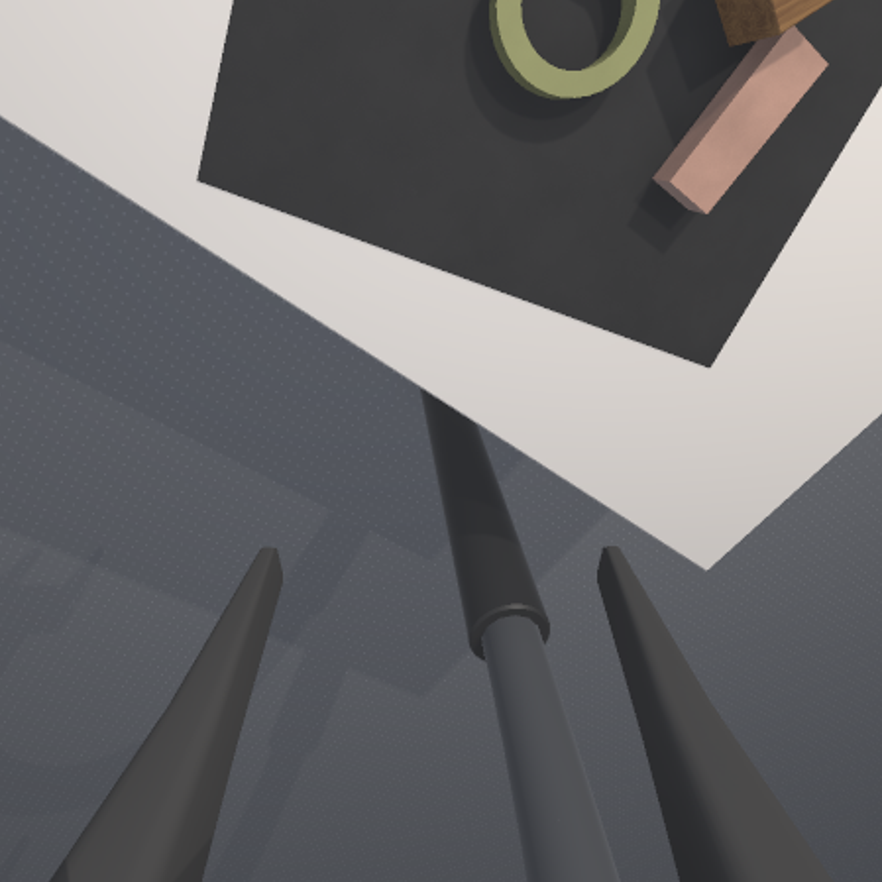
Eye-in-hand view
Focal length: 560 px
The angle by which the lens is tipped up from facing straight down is 31 deg.
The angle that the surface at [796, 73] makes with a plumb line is 90 deg.
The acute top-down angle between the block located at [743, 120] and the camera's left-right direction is 55 deg.
